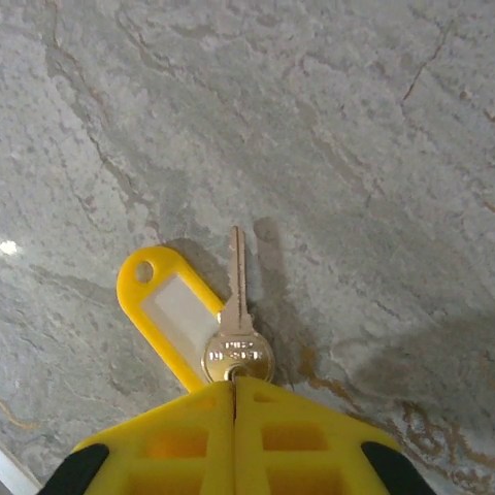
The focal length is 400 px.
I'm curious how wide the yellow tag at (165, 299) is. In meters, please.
0.023 m
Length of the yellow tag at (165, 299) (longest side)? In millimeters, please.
32 mm
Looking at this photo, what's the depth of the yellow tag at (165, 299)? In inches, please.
4.4 in
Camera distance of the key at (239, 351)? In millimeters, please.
102 mm
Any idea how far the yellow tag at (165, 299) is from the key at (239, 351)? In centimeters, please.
2.5 cm
